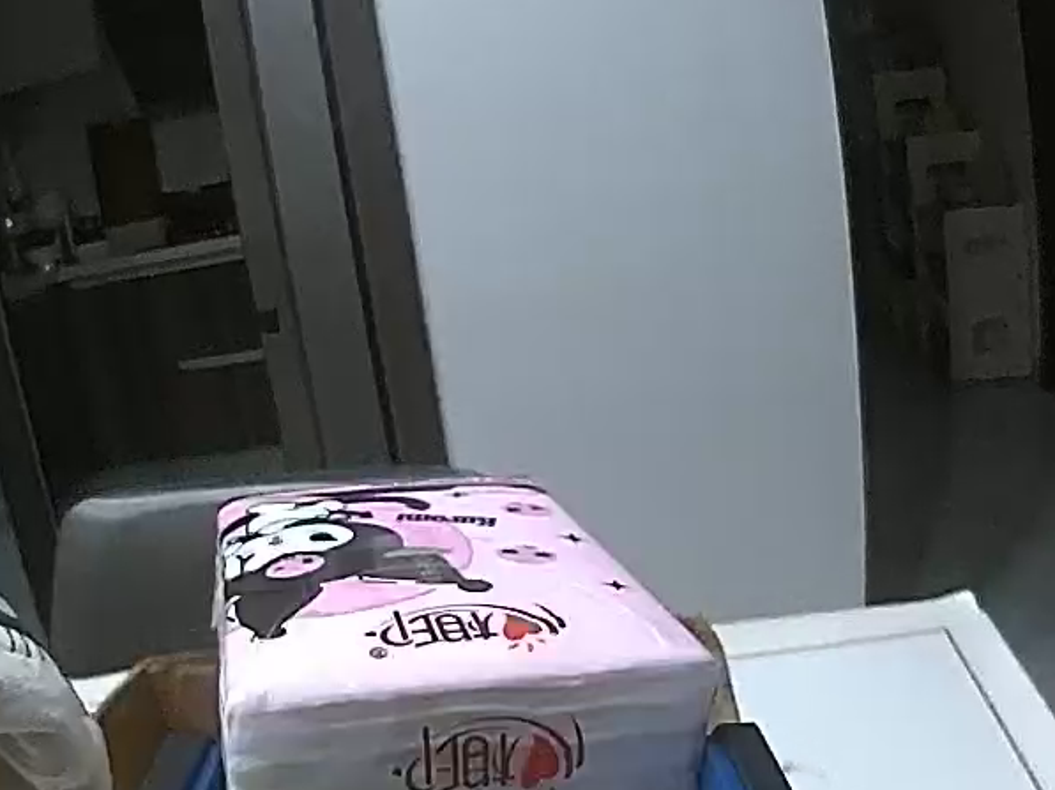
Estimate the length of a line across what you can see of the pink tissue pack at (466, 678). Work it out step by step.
Real size ≈ 5.0 cm
Opposite edges: (219, 694), (716, 663)
Apparent size = √((716 − 219)² + (694 − 663)²) = 498 px
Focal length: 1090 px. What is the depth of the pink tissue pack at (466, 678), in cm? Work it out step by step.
Depth = focal length × real size / apparent size = 1090 × 5.0 / 498 = 10.9 cm
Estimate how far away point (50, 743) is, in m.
0.144
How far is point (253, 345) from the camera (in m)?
3.491
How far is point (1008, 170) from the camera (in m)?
3.204
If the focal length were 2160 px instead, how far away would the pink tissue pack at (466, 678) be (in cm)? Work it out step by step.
Depth = focal length × real size / apparent size = 2160 × 5.0 / 498 = 21.7 cm
